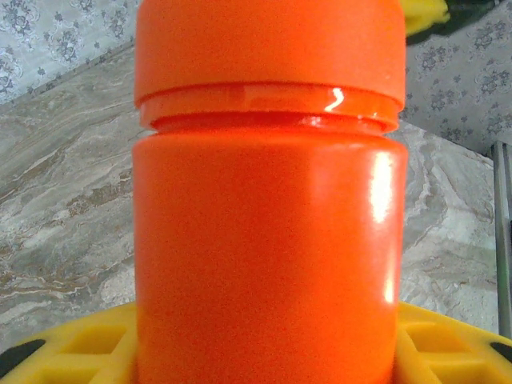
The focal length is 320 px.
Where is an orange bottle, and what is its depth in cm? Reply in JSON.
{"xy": [269, 176], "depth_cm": 4.9}
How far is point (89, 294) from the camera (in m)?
0.311
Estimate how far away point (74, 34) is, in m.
0.513
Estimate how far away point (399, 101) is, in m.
0.060
